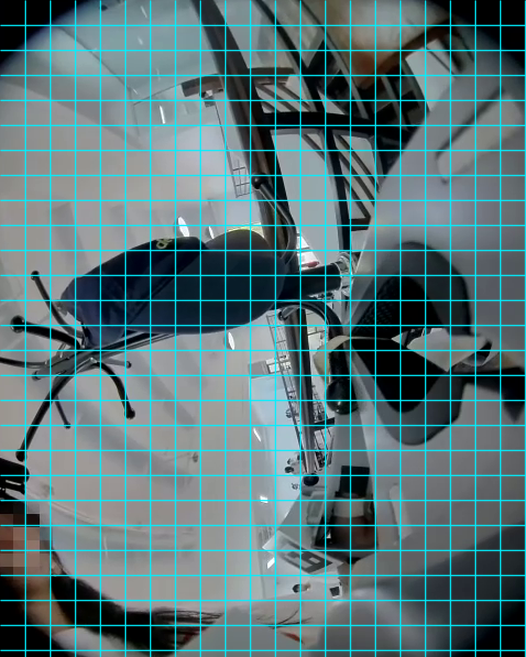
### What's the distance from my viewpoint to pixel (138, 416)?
2.31m

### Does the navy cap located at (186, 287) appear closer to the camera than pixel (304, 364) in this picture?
Yep

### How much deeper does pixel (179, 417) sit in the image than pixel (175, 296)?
3.23m

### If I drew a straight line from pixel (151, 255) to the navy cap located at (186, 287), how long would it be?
0.04m

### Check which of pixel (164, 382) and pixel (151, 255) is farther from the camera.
Pixel (164, 382)

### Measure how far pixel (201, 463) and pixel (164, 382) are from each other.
2.16m

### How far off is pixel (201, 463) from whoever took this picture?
3.17m

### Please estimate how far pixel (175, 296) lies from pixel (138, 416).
3.44m

